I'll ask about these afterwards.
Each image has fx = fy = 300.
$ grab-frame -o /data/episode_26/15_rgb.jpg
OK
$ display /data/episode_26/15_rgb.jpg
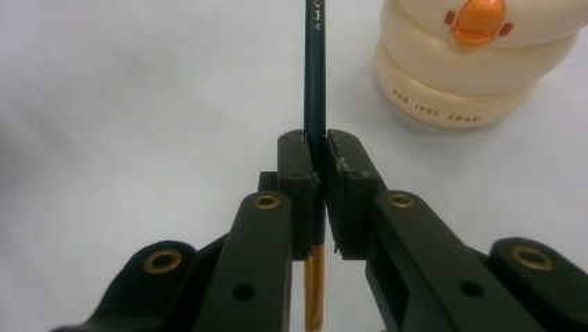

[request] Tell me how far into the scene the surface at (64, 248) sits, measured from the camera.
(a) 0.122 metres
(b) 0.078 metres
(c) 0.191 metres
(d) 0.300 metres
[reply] c
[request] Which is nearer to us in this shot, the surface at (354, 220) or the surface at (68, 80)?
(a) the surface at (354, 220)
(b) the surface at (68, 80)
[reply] a
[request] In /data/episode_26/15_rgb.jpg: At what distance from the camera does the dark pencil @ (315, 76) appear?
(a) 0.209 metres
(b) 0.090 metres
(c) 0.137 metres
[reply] b
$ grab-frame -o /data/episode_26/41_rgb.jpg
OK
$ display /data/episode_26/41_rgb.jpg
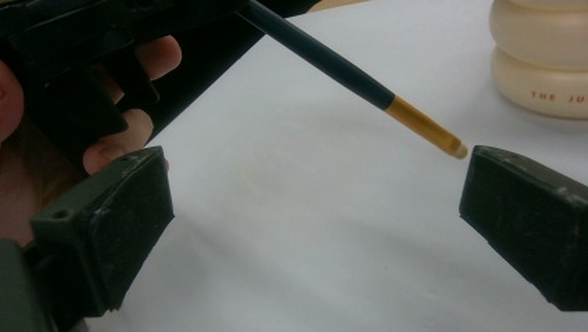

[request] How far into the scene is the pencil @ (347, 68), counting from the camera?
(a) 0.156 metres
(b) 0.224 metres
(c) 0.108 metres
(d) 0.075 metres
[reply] c
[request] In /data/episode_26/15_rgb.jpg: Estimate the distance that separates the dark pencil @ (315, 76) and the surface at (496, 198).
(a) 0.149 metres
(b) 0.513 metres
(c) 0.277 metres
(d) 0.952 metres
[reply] a
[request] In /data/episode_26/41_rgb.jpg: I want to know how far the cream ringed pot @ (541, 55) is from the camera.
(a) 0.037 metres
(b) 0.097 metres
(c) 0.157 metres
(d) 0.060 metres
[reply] c
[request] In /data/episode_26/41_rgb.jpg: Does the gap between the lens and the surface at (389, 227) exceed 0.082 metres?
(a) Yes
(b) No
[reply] a
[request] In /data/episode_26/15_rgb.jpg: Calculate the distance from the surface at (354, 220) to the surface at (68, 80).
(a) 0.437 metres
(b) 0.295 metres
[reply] b
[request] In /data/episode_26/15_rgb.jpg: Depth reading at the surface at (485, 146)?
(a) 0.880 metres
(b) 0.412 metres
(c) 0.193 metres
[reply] c
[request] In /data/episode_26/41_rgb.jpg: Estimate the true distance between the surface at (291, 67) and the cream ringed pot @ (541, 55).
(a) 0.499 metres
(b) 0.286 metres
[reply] b
